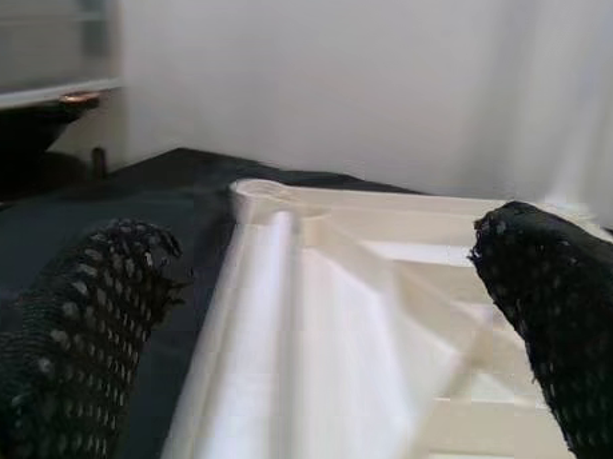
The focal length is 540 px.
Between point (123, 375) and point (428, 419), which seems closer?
point (123, 375)

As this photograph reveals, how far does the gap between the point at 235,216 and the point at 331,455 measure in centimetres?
32.4

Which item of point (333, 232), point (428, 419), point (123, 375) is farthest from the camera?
point (333, 232)

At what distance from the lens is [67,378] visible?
6.3 cm

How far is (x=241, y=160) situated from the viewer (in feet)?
2.498

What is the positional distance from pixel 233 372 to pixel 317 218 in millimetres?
233

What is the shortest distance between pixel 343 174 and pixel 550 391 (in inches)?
28.14

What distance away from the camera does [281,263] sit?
369 millimetres

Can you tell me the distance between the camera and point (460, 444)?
0.251m

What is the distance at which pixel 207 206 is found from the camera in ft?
1.855

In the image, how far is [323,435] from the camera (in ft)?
0.830

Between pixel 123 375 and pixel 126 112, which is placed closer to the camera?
pixel 123 375

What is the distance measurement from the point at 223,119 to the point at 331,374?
1.944ft

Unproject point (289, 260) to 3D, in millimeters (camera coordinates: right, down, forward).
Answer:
(-13, 23, 389)

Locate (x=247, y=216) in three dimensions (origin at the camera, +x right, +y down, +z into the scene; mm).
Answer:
(-52, -11, 472)

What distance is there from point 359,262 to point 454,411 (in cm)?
16.3

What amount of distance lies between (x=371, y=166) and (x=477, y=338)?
1.520 ft

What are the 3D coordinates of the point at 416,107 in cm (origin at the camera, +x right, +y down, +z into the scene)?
(14.8, -16.5, 73.7)

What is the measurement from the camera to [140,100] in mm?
843

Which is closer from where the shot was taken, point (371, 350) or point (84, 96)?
point (371, 350)

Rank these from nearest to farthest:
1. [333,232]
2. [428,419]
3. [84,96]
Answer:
[428,419] < [333,232] < [84,96]

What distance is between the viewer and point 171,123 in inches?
33.11

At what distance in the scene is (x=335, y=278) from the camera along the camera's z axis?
0.399 meters
